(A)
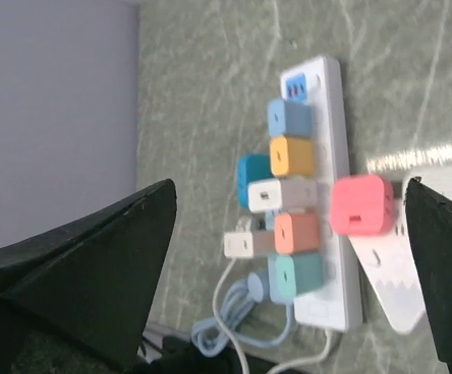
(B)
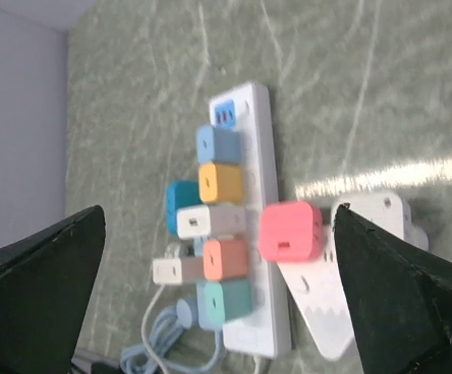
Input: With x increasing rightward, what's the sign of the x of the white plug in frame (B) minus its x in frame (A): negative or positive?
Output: Negative
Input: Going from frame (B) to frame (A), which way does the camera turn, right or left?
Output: Left
